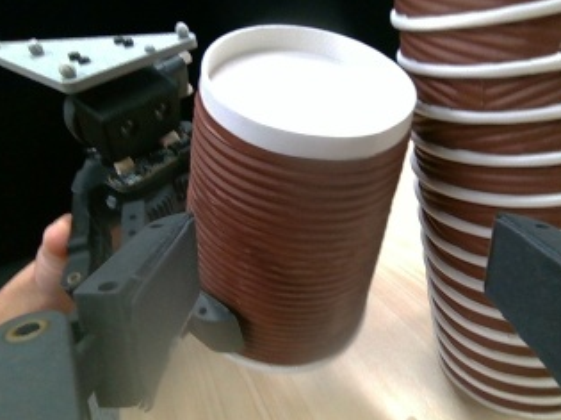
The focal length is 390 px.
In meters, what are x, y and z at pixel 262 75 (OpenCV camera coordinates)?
(-0.005, -0.040, 0.115)

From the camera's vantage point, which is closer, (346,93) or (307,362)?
(346,93)

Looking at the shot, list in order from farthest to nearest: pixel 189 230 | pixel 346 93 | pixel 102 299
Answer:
pixel 346 93
pixel 189 230
pixel 102 299

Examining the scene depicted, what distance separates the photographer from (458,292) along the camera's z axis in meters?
0.167

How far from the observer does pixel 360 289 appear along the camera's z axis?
134 millimetres

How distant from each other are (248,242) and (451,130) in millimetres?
77

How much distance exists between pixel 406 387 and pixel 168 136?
191 millimetres

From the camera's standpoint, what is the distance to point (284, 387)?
0.240m

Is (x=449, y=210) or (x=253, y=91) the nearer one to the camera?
(x=253, y=91)

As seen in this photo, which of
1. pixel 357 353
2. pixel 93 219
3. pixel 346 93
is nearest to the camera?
pixel 346 93

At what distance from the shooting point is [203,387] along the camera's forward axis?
258mm

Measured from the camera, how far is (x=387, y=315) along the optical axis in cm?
26.2

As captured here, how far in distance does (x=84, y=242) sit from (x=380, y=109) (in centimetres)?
12.8

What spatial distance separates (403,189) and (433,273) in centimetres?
22.5

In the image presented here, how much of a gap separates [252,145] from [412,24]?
0.238 ft

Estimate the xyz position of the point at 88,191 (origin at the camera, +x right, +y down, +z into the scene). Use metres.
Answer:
(-0.089, -0.009, 0.187)

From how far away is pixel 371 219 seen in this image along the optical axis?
0.366 ft

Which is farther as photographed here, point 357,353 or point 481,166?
point 357,353

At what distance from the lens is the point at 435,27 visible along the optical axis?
114mm

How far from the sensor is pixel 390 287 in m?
0.284

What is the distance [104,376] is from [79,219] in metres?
0.124

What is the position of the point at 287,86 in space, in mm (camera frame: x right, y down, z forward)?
(2, -36, 113)

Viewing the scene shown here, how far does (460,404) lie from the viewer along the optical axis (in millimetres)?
197
